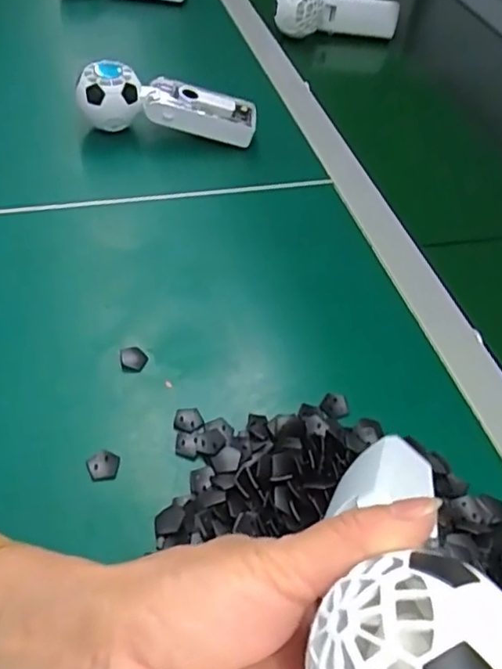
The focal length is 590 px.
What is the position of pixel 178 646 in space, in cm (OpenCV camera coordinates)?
(-2.1, 8.9, 16.8)

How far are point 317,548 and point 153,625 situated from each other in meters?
0.05

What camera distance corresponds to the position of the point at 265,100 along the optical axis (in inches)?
34.34

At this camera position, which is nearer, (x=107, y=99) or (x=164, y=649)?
(x=164, y=649)

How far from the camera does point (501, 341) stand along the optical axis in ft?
2.45

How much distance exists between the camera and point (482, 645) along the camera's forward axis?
0.488ft

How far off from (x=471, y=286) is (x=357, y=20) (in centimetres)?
39.9

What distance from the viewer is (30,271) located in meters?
0.45

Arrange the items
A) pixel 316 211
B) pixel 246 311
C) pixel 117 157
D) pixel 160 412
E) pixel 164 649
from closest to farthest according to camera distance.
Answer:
pixel 164 649, pixel 160 412, pixel 246 311, pixel 316 211, pixel 117 157

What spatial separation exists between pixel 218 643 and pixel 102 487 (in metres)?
0.20

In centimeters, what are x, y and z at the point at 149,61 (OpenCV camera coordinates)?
(-15.6, -42.3, 89.1)

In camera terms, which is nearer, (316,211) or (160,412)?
(160,412)

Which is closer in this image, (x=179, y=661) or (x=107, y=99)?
(x=179, y=661)

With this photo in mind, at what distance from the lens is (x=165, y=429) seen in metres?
0.37

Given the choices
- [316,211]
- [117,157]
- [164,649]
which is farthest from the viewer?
[117,157]

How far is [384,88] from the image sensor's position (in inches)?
33.74

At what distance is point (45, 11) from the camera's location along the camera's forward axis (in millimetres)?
774

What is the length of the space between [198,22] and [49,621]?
862mm

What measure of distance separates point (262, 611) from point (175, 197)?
415 mm

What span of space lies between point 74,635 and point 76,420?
21.7 centimetres

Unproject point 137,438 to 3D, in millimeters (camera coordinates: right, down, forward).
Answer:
(-71, 65, 366)

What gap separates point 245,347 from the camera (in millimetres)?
423

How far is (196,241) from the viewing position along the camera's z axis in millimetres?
486
